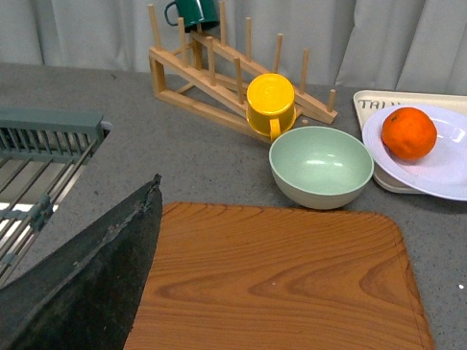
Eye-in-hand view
- Move the end effector until it points at the wooden board seen at (274, 283) — how far in each direction, sideways and vertical? (Unit: centimetres) Positive means left and up.
= 1.9, -27.4
- I need the approach-axis distance from the fingertips to the wooden board seen at (274, 283). (Unit: centimetres)
= 18.4
